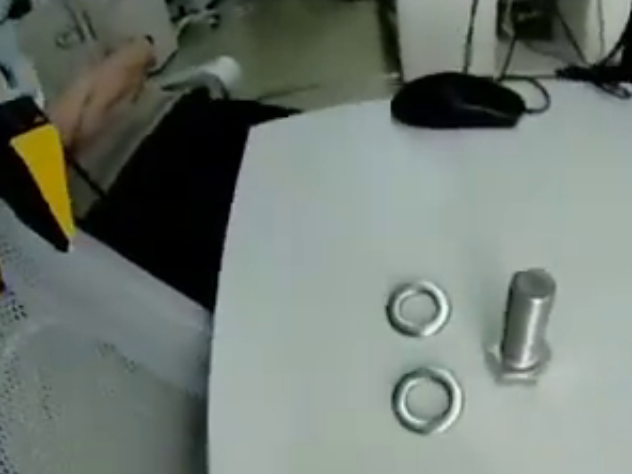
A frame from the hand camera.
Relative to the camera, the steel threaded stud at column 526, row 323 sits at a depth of 0.169 m.
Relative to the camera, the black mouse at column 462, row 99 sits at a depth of 0.346 m.
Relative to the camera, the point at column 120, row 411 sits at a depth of 0.234 m.
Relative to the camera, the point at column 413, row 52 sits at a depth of 1.942 m.
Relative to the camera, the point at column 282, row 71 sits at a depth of 2.491 m.
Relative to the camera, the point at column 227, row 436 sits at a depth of 0.227 m.
